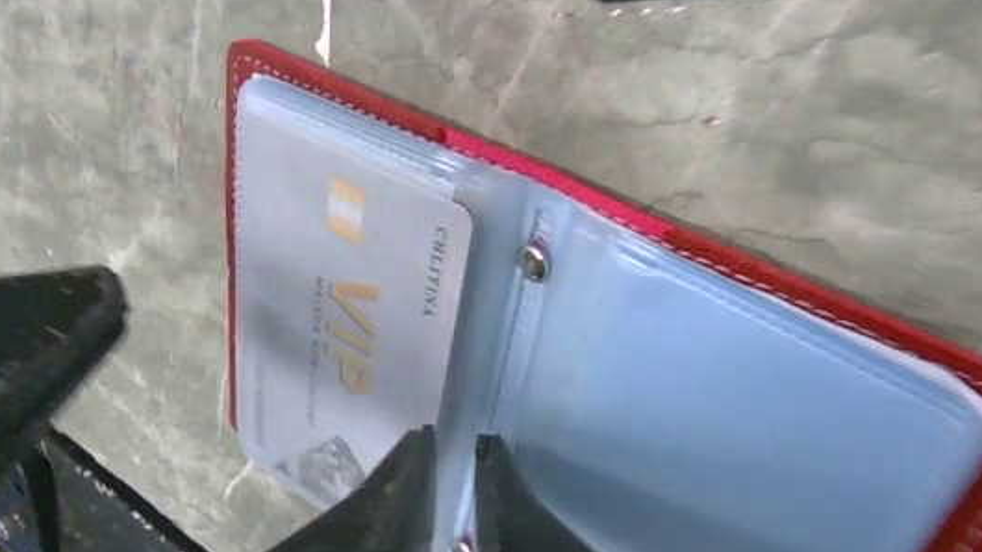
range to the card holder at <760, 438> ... 0.119 m
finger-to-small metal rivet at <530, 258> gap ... 0.038 m
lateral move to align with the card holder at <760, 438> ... right 0.047 m
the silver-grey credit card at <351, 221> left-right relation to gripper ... left
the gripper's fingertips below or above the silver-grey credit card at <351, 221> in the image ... below
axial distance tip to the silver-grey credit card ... 0.031 m
